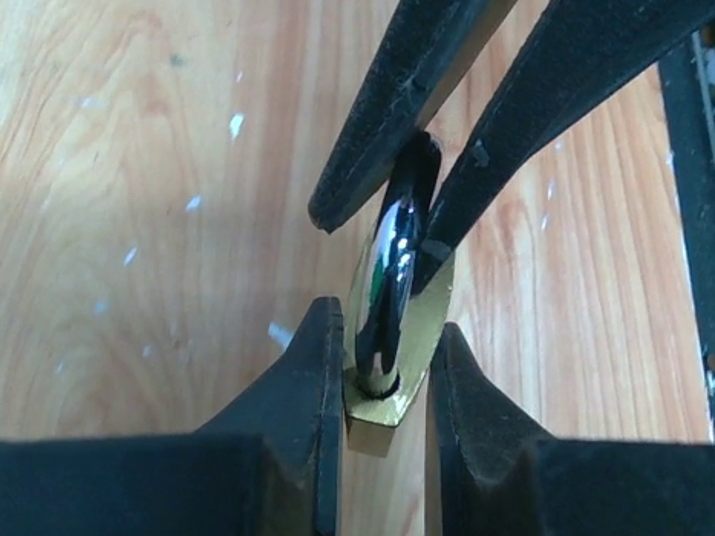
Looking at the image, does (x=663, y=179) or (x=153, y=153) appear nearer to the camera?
(x=153, y=153)

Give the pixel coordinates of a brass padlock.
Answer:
(394, 391)

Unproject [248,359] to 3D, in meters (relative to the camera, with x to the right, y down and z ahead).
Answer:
(-0.027, 0.023, 0.168)

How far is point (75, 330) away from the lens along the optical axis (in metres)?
0.16

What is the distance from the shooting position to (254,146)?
18.5cm

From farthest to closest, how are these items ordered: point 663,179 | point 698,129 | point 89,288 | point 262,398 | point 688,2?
point 698,129, point 663,179, point 89,288, point 262,398, point 688,2

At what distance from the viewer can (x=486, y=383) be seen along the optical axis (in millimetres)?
102

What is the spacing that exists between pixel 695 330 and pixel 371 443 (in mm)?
118

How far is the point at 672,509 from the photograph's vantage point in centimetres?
3.3

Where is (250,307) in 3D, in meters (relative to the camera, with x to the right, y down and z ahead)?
(-0.027, 0.010, 0.171)

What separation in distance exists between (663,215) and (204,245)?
5.40 inches

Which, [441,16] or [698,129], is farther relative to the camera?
[698,129]

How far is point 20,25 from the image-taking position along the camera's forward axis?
0.18m

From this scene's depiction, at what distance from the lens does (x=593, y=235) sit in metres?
0.19

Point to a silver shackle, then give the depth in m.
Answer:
(394, 248), 0.094 m

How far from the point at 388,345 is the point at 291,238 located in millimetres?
80

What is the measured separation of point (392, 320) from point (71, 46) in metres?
0.14

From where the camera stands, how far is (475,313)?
7.10 inches

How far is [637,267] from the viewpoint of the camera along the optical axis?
0.19m
